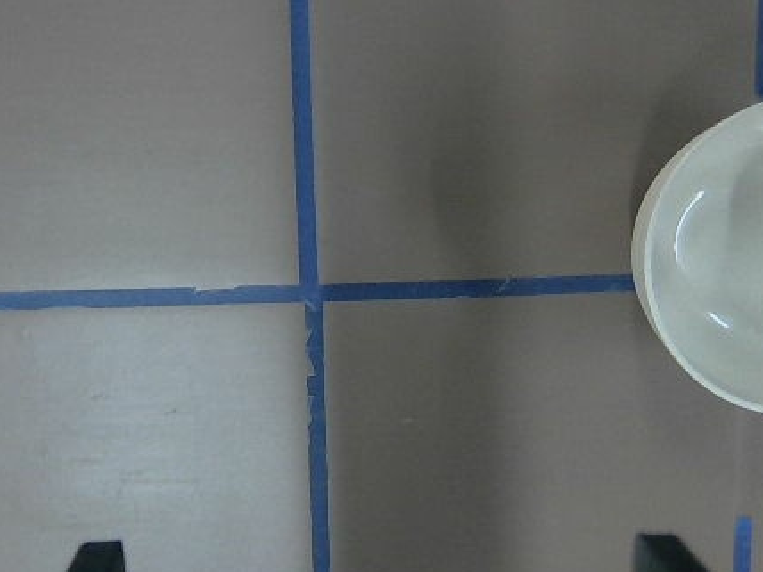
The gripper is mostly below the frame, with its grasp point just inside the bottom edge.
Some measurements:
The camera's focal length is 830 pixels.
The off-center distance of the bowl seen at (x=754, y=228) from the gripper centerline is 0.225 metres to the right.
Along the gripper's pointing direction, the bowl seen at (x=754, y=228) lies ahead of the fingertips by 0.294 metres.
